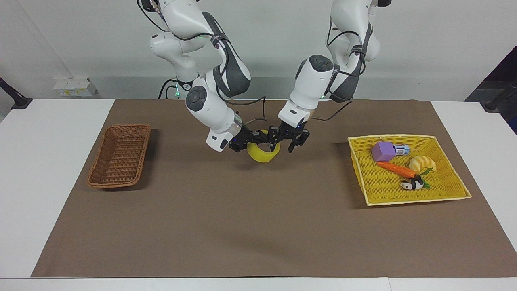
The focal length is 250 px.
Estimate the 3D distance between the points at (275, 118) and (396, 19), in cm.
110.2
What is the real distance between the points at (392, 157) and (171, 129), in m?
0.955
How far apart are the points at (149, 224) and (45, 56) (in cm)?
165.9
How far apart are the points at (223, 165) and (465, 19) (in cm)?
178.4
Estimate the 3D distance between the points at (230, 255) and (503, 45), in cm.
228.9
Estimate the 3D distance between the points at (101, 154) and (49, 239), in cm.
32.8
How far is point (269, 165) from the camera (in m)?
1.019
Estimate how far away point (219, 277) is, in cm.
77.6
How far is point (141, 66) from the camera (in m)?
1.826
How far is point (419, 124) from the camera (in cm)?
116.3
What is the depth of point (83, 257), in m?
0.805
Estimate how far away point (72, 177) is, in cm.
97.6
